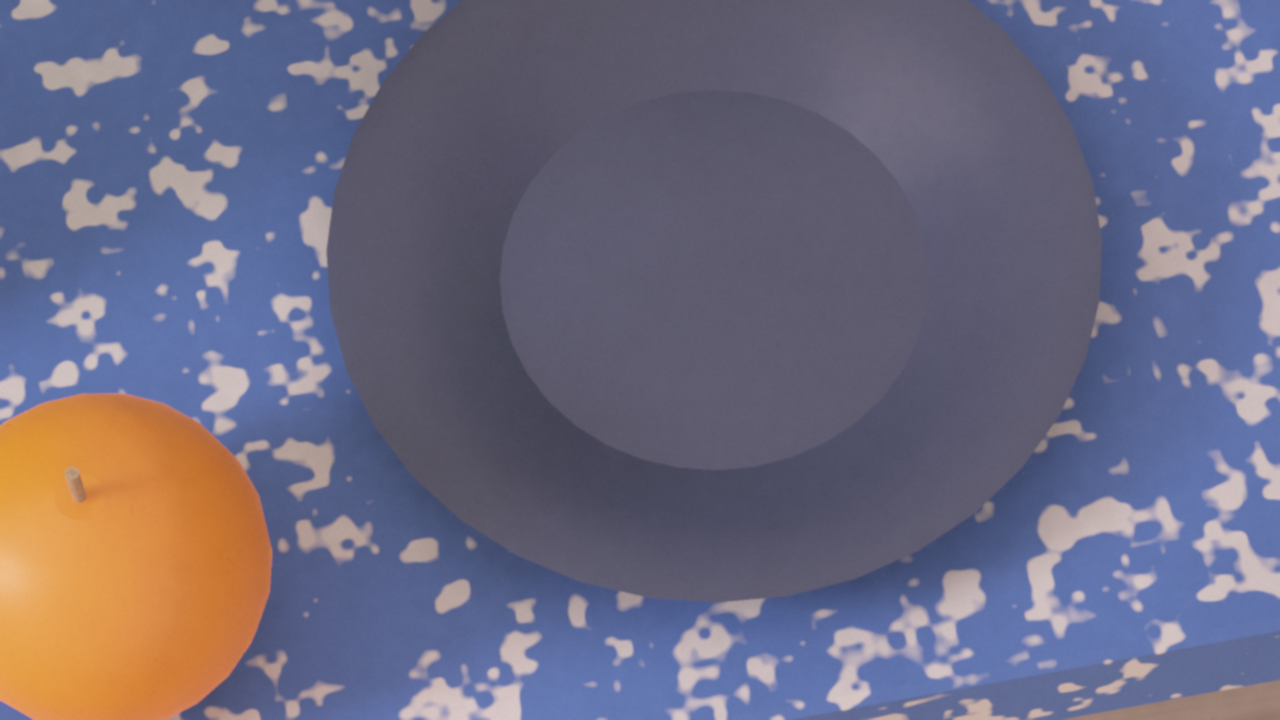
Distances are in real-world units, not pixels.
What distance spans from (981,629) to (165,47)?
0.208 m

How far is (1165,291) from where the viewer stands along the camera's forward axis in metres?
0.847

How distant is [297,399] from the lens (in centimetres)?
84.1

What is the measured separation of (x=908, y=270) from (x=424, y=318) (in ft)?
0.315

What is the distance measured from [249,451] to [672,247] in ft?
0.304

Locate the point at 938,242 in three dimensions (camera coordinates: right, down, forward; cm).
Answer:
(5.9, -2.3, 84.7)

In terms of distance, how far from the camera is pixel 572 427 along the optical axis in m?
0.832

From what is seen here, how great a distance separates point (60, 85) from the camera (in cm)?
87.4

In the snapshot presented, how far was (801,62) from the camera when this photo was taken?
33.99 inches

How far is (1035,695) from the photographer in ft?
2.701

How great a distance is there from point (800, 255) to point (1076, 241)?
0.055 m

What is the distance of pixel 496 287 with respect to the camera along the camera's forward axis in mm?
846

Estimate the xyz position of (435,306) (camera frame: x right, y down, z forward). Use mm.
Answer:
(-40, -10, 837)

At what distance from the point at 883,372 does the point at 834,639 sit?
0.056 meters

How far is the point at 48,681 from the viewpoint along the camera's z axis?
771 millimetres

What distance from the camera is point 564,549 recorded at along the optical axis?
2.650 ft

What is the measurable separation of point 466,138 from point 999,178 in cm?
10.6

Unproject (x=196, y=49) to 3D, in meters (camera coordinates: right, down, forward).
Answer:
(-0.091, -0.063, 0.877)
